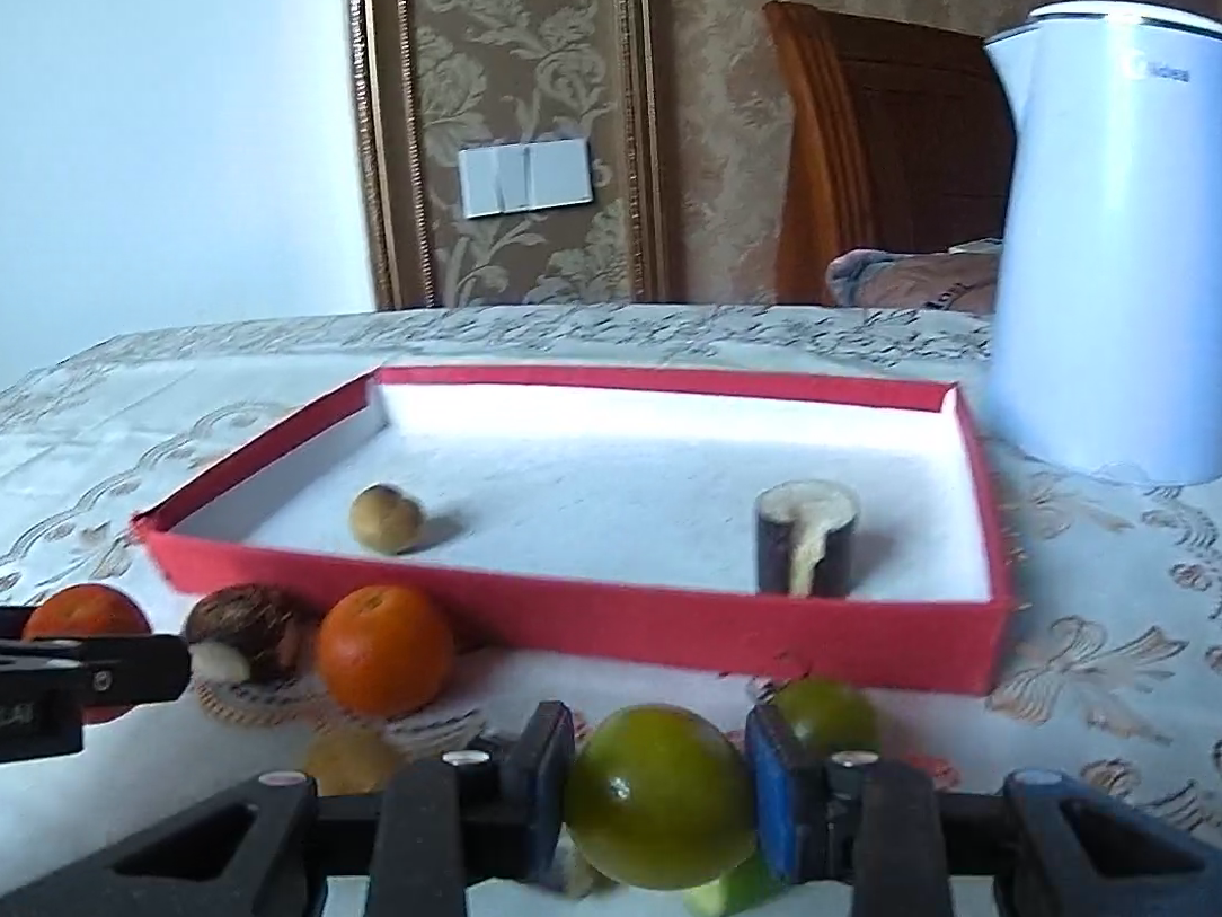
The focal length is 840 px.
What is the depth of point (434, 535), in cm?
34.6
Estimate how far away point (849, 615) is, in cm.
22.9
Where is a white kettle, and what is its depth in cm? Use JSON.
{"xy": [1131, 344], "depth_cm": 34.5}
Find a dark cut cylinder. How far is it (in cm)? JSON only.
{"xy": [805, 522], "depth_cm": 26.9}
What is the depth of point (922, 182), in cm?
125.6
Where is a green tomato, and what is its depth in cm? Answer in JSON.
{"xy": [655, 792], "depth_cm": 11.8}
